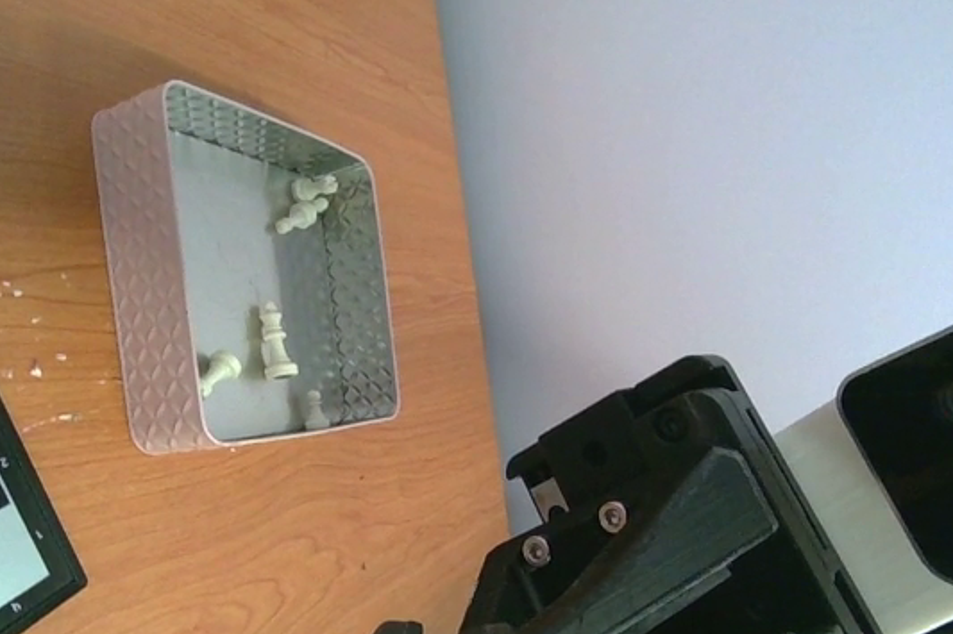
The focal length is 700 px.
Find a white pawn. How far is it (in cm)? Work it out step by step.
Position in the image: (278, 367)
Opposite edges: (261, 306), (283, 377)
Span in the image = √((283 − 261)² + (377 − 306)²) = 74 px
Real span ≈ 4.6 cm
Distance from the camera = focal length × real span ÷ span in the image = 700 × 4.6 ÷ 74 = 43.5 cm
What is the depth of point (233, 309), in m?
0.398
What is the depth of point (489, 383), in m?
0.711
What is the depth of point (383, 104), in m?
0.576
